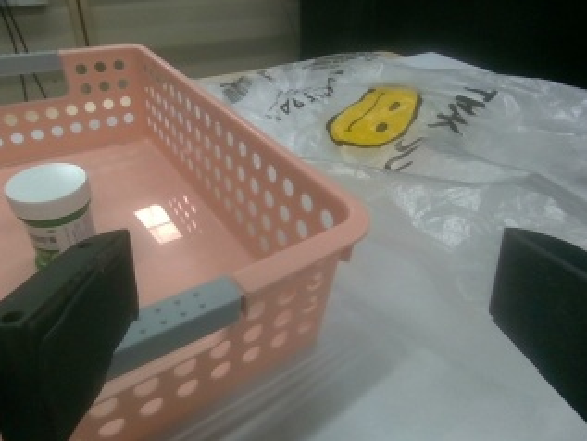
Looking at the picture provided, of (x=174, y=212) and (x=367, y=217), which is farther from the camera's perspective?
(x=174, y=212)

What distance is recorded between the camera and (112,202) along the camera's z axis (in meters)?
0.29

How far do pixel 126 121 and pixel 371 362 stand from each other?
29.0 centimetres

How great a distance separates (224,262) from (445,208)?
0.18 meters

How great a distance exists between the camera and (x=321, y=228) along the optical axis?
0.610ft

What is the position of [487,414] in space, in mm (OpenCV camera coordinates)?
(91, 90, 191)

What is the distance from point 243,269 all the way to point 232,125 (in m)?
0.12

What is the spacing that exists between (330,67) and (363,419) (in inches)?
14.64

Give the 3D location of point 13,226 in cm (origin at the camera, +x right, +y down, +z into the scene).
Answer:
(-18.9, 0.4, 26.1)

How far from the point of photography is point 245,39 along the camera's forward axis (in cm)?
174.2

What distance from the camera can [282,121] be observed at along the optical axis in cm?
37.8

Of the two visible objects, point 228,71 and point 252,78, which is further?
point 228,71

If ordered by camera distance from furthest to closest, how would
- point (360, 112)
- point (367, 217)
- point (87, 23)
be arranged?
point (87, 23), point (360, 112), point (367, 217)

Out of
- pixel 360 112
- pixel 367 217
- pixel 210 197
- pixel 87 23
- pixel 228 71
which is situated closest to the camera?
pixel 367 217

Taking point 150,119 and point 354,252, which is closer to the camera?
point 354,252

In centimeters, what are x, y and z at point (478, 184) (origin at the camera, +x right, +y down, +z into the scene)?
(16.0, -3.1, 35.6)

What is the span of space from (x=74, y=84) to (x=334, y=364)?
296 millimetres

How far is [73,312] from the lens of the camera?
0.06 m

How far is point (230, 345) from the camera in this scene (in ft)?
0.52

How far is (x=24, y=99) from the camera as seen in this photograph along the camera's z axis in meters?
1.27

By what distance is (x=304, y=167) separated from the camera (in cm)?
19.0

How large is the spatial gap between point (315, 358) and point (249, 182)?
103 mm

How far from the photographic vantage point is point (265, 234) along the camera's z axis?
0.23 metres
